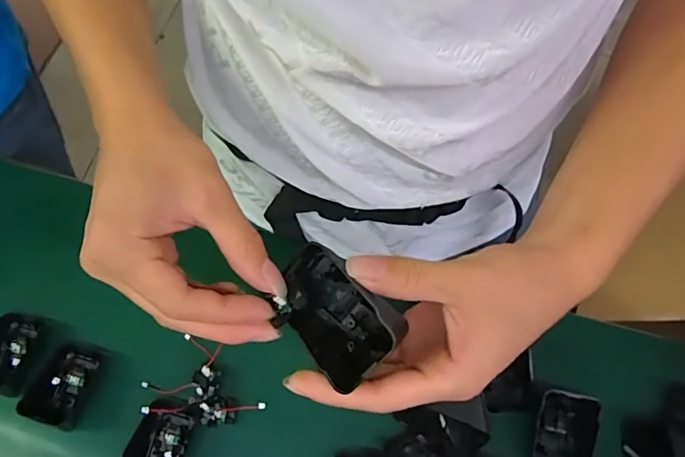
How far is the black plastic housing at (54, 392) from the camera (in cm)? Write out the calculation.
Opposite edges: (81, 344), (42, 424)
True size: about 7.5 cm
Size in the image = sqrt((81 - 42)^2 + (424 - 344)^2) = 89 px
Focal length: about 510 px
Distance from the camera = focal length * true size / size in the image = 510 * 7.5 / 89 = 43.0 cm
